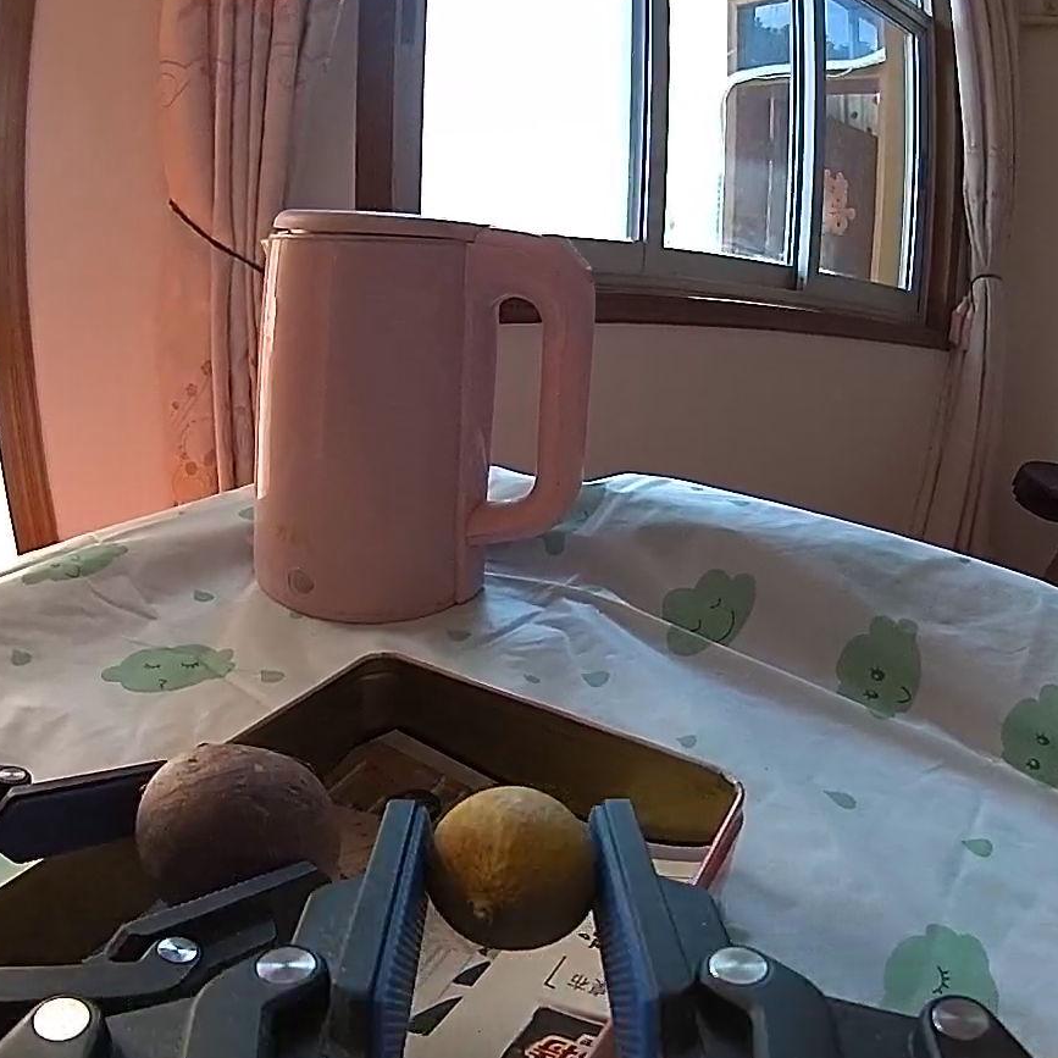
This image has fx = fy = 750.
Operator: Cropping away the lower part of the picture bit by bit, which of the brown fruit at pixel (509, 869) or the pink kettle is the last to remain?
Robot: the pink kettle
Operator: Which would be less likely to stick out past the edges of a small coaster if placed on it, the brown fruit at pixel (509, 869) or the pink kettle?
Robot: the brown fruit
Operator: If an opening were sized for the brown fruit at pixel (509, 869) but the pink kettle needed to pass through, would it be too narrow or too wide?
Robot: too narrow
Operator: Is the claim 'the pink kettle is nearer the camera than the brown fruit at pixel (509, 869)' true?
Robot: no
